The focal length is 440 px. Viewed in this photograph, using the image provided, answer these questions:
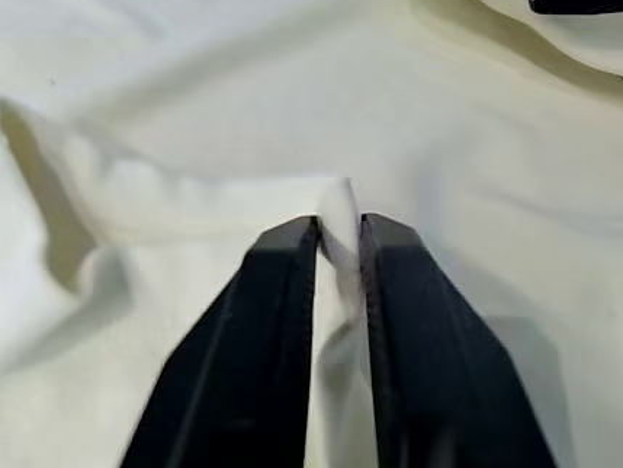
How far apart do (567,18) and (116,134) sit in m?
0.172

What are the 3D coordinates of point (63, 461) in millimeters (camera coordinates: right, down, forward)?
(-55, 51, 110)

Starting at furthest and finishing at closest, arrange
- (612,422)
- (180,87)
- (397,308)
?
(180,87) → (612,422) → (397,308)

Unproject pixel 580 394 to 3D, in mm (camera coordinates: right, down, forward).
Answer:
(72, 43, 111)

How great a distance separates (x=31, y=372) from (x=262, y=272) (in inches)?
3.07

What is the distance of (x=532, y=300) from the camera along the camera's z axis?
0.125 m

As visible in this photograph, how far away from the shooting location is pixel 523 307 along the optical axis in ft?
0.406

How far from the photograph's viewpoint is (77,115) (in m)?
0.153

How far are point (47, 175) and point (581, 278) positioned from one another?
16.3 cm

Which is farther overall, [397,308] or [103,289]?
[103,289]

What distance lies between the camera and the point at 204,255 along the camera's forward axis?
0.412ft

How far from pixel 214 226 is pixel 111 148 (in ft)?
0.151

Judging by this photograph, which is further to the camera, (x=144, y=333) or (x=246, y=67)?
(x=246, y=67)

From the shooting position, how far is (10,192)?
0.132 metres

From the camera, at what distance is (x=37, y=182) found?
13.8cm

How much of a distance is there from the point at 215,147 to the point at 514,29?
13.5cm

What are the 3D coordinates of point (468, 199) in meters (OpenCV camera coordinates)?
(0.053, -0.012, 0.143)

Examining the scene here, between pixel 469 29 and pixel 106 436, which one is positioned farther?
pixel 469 29

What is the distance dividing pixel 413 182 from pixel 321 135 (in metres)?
0.038

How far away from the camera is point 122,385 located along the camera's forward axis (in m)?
0.116

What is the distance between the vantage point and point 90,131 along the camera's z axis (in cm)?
15.1

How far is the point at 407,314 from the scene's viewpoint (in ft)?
0.210

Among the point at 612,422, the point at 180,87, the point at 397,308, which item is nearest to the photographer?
the point at 397,308
